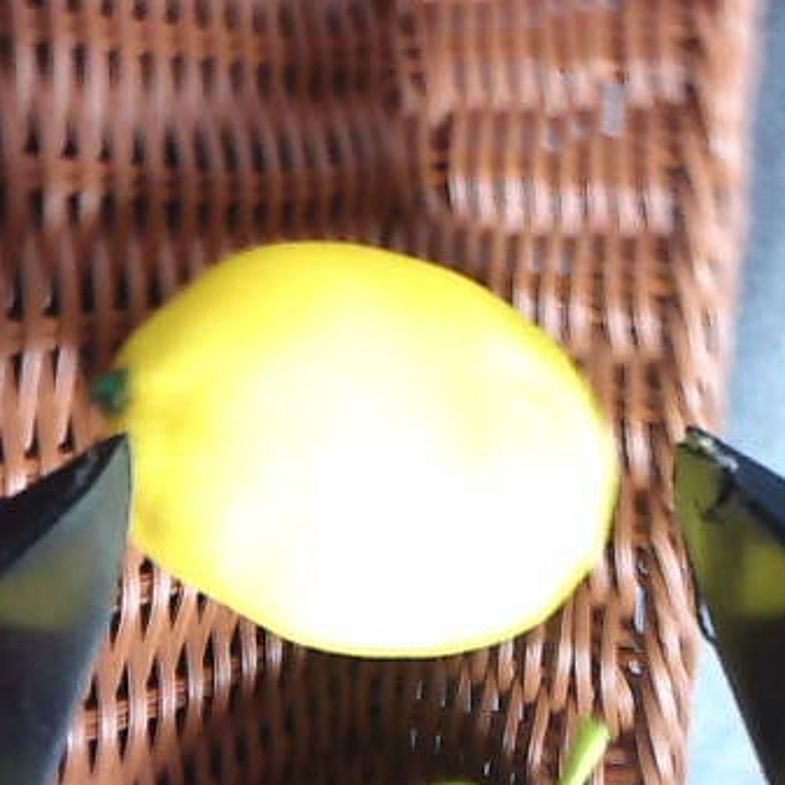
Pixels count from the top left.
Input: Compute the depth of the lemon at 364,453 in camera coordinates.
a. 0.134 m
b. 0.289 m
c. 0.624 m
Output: a
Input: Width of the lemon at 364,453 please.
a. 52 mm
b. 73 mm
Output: b
